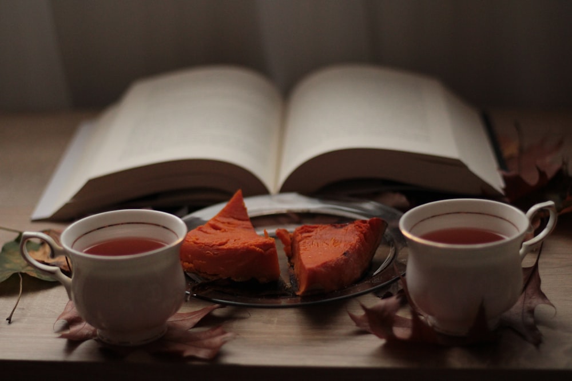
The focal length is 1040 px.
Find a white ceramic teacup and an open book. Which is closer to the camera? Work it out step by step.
White ceramic teacup: pixel (120, 275), depth ≈ 61.9 cm
Open book: pixel (269, 139), depth ≈ 89.3 cm
Compare the depths: 61.9 < 89.3
Closer to the camera: white ceramic teacup
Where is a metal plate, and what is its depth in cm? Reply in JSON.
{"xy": [289, 220], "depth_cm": 78.1}
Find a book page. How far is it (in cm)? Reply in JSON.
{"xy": [366, 116], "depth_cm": 86.7}
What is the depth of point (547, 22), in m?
1.057
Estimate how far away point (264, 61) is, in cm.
111.1
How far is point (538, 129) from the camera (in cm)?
96.5
